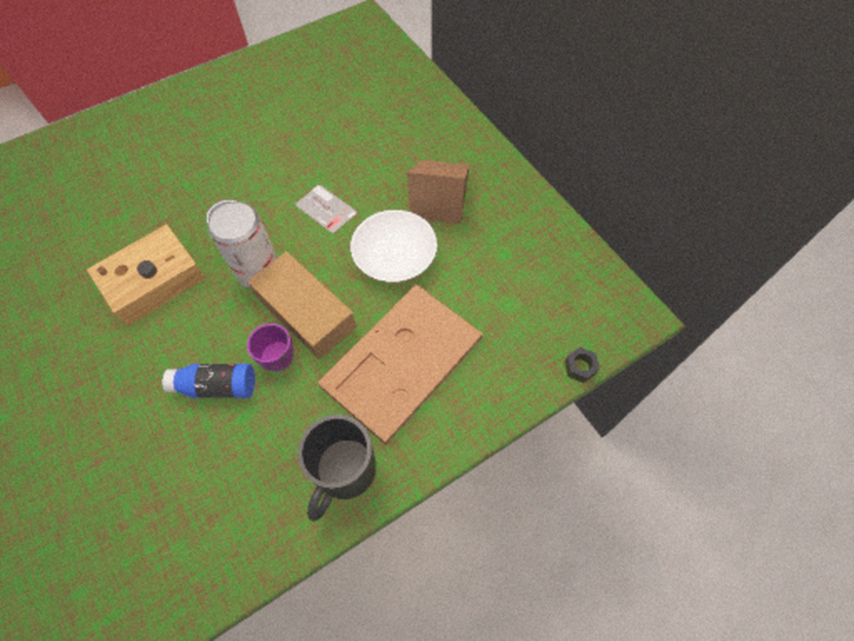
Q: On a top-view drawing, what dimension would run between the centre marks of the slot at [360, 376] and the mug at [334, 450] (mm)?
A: 116 millimetres
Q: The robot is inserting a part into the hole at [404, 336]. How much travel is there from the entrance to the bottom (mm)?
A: 8 millimetres
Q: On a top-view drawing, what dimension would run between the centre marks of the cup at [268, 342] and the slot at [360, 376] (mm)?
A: 122 millimetres
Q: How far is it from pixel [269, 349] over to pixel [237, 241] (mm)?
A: 152 millimetres
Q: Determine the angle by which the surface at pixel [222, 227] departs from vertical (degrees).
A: 89 deg
